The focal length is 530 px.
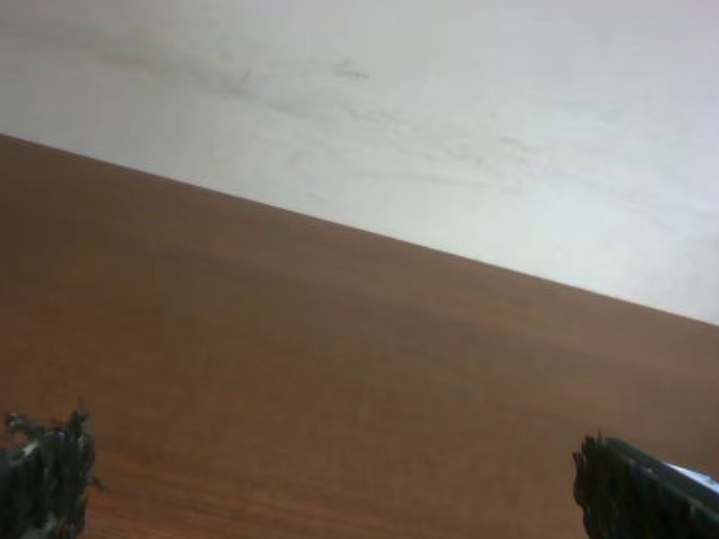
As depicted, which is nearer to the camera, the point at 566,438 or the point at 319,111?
the point at 566,438

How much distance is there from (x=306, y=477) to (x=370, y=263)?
29.1 centimetres

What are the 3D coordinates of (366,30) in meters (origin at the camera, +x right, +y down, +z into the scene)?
(0.007, -0.242, 0.537)

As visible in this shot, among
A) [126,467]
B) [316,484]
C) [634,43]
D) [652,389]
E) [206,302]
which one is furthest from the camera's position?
[634,43]

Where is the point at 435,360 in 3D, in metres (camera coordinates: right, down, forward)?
(0.063, 0.076, 0.444)

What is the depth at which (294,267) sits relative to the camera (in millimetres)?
519

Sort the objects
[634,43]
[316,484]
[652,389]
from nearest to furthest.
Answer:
[316,484] → [652,389] → [634,43]

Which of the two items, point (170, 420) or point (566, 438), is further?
point (566, 438)

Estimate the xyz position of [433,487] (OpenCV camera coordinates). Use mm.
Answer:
(46, 134, 326)

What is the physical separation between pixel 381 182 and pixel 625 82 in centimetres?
26.7

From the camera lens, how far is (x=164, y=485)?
0.918 feet

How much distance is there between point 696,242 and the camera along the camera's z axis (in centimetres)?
60.8

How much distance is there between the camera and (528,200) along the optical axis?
602 millimetres

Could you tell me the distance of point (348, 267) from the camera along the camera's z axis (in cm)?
54.7

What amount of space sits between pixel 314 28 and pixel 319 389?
1.213 feet

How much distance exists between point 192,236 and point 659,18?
0.496m

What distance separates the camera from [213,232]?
0.538 metres

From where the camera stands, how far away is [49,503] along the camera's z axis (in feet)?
0.274

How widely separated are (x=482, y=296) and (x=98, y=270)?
0.373 metres

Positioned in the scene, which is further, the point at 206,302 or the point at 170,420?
the point at 206,302

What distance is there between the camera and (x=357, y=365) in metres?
0.411

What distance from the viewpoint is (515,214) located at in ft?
2.006

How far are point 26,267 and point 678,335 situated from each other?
0.658 metres
